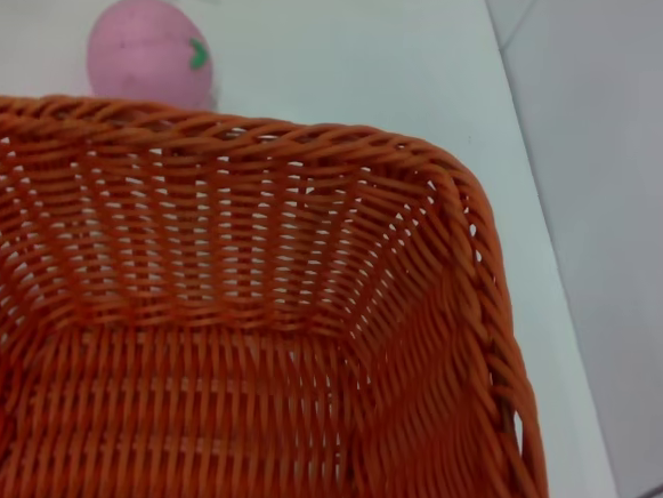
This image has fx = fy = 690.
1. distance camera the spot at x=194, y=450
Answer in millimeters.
305
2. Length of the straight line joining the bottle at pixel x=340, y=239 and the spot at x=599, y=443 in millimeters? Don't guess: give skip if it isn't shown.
skip
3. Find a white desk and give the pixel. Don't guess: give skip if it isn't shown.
x=353, y=56
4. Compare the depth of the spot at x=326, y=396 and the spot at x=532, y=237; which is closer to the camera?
spot at x=326, y=396
